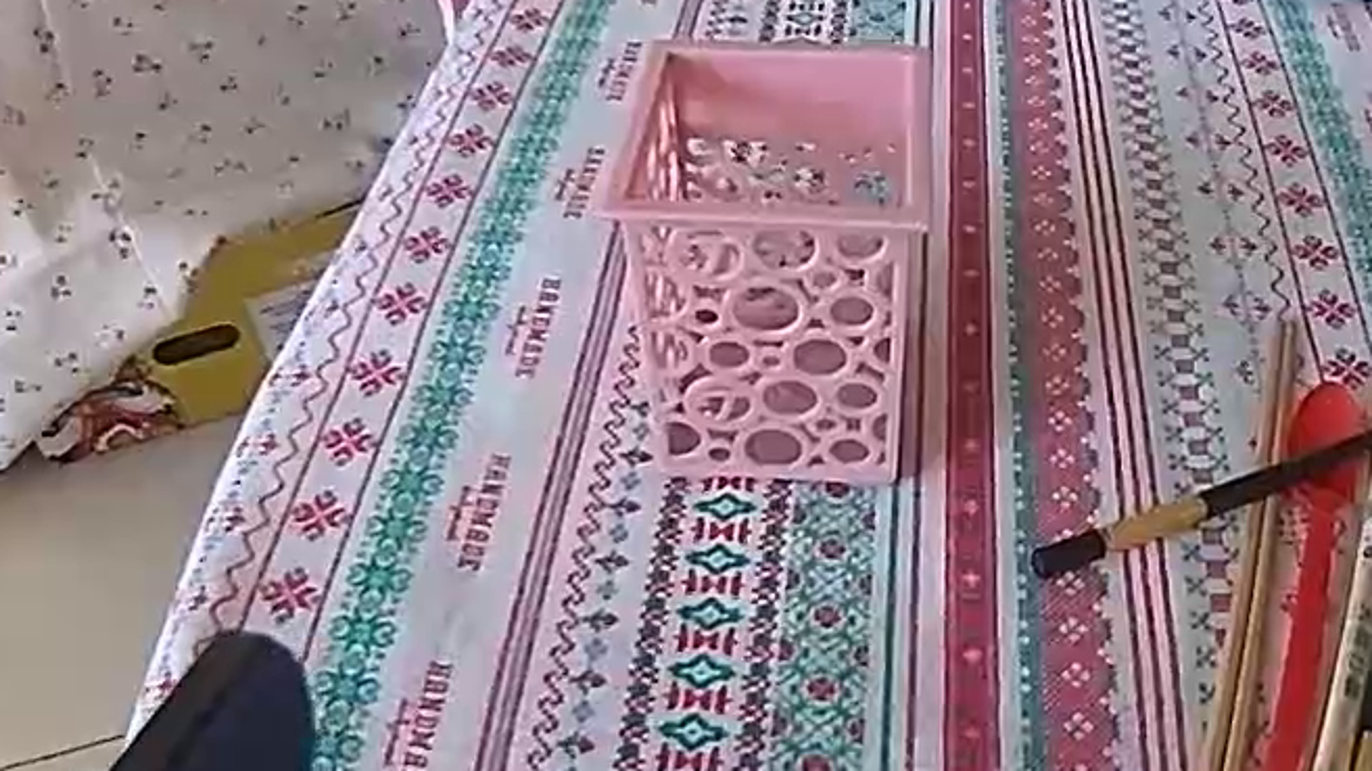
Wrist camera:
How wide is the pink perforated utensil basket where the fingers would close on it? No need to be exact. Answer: Maybe 69 mm.
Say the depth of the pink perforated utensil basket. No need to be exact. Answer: Roughly 297 mm from the viewpoint.
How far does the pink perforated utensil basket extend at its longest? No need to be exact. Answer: It measures roughly 117 mm.
